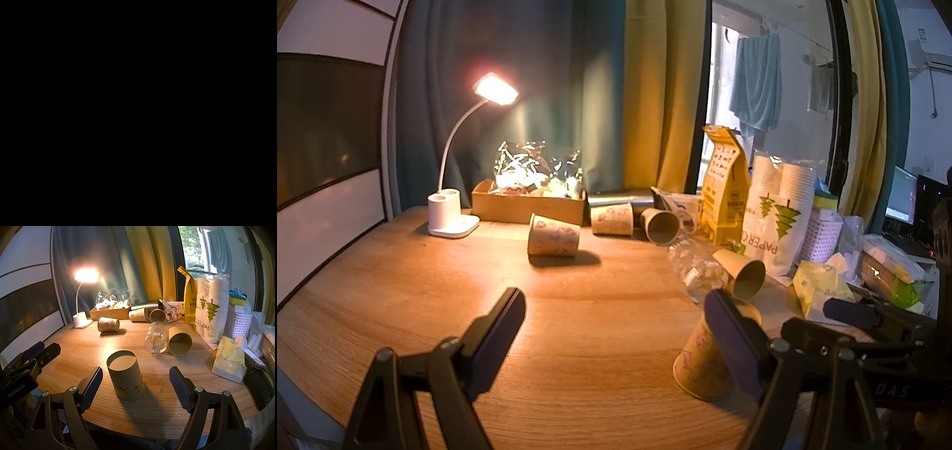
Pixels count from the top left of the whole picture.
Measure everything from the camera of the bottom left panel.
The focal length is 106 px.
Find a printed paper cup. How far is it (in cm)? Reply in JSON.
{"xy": [126, 376], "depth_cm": 16.2}
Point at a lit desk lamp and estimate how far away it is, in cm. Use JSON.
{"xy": [82, 319], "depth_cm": 57.8}
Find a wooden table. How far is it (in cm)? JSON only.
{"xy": [85, 350], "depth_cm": 36.4}
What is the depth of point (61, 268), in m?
0.472
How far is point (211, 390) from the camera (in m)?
0.167
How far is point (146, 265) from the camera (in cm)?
44.1
